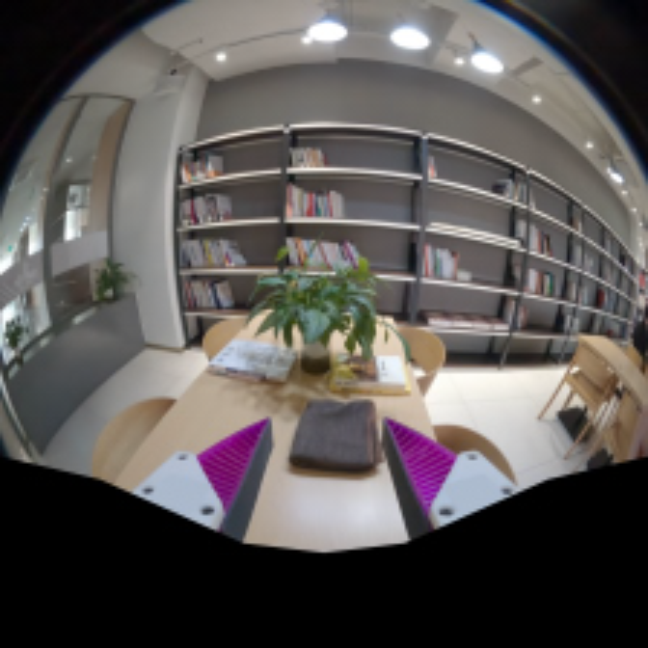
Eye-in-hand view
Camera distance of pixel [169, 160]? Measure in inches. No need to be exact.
approximately 63 inches
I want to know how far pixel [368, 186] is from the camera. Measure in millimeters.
approximately 1922 millimeters
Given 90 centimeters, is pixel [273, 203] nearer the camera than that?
no
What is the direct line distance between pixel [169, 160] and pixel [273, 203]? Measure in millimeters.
approximately 1147 millimeters
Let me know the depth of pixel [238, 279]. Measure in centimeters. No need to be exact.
approximately 233 centimeters
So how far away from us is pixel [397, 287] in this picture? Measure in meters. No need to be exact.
approximately 2.24 meters
